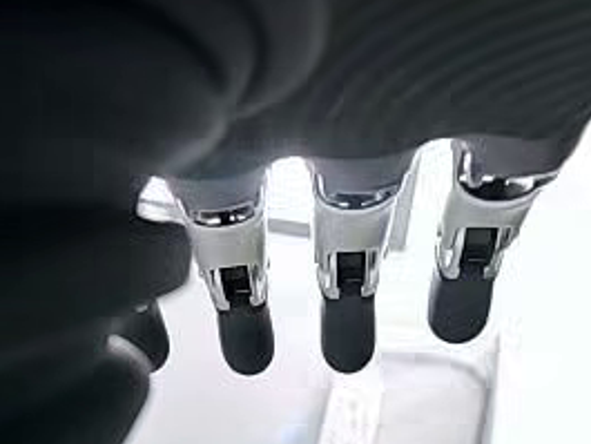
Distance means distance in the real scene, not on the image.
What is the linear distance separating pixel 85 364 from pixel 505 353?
571 millimetres

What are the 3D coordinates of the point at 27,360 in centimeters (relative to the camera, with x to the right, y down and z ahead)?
(-2.4, 1.2, 6.1)

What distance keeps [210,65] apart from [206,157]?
2.7 cm

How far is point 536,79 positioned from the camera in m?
0.088

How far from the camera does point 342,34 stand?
0.073 metres

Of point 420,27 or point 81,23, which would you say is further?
point 420,27

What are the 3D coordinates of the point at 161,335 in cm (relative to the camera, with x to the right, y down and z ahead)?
(-3.0, 2.5, 15.5)

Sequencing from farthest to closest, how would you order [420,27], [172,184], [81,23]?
[172,184]
[420,27]
[81,23]

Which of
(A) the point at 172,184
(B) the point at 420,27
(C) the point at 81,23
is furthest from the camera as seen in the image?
(A) the point at 172,184

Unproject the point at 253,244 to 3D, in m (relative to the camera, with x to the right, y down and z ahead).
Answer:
(-0.009, 0.005, 0.155)

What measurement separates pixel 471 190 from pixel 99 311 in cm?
7.6

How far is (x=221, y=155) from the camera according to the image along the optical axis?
0.093 meters

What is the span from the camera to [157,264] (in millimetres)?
73

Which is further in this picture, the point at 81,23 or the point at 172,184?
the point at 172,184

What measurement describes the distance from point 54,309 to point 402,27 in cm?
4.4

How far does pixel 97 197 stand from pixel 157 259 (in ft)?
0.042

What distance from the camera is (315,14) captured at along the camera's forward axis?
0.225ft

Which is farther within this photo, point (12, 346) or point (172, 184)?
point (172, 184)

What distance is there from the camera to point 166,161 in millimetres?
69

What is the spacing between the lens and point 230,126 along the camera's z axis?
85 millimetres

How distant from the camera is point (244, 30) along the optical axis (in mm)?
64

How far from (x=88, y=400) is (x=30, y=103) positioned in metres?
0.030

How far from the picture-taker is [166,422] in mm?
656
